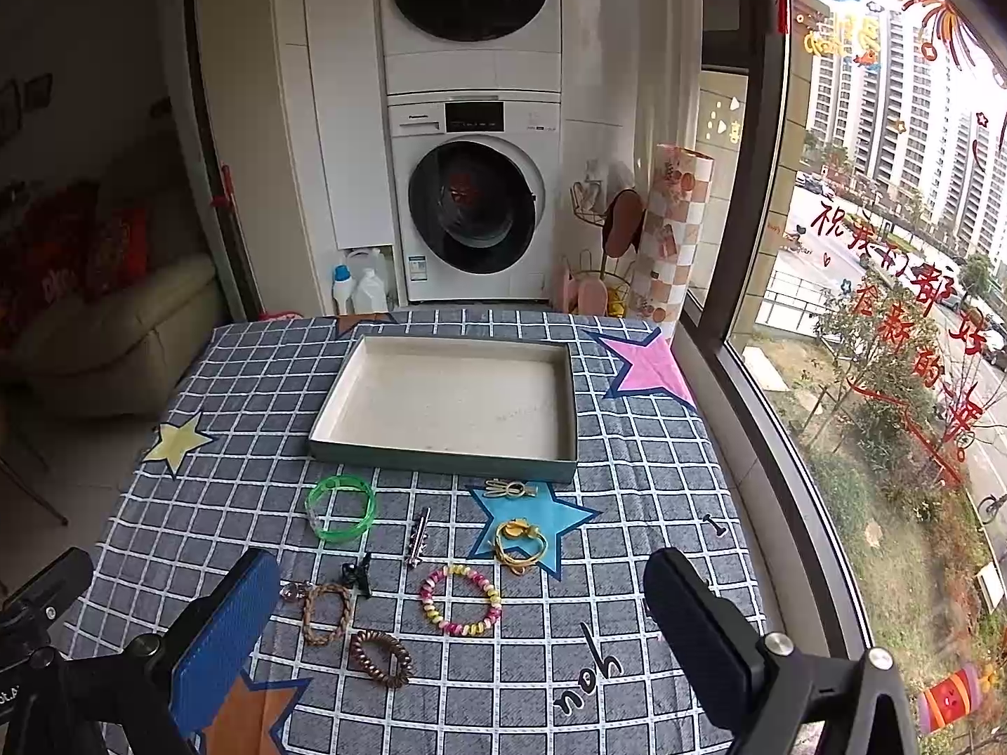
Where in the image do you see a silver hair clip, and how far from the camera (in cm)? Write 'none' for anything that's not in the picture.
x=419, y=536, 39.8 cm
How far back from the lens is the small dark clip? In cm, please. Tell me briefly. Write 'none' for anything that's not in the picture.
I'd say 36.3 cm.
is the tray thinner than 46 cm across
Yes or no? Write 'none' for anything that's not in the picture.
yes
